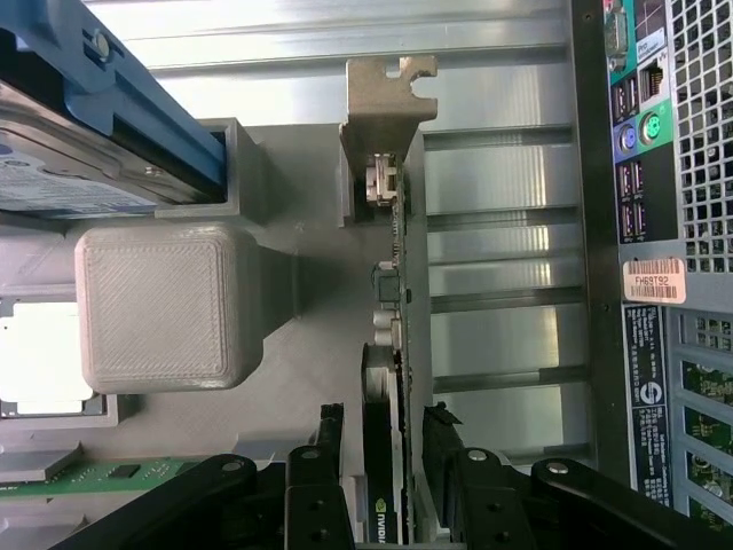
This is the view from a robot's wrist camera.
How far into the scene is the case @ <647, 230>, counting from the camera? Give it in centimetres. Round it.
Somewhere near 18 centimeters.
Quick one: depth of the gpu @ <397, 288>? Give it in centimetres. Round it.
I'd estimate 14 centimeters.
I'd like the distance from the camera to the silvery metal bracket @ <387, 108>. Give it in centimetres. Round it.
9 centimeters.
hey which is further back, the point at <706, 296> or the point at <215, 431>
The farther one is the point at <215, 431>.
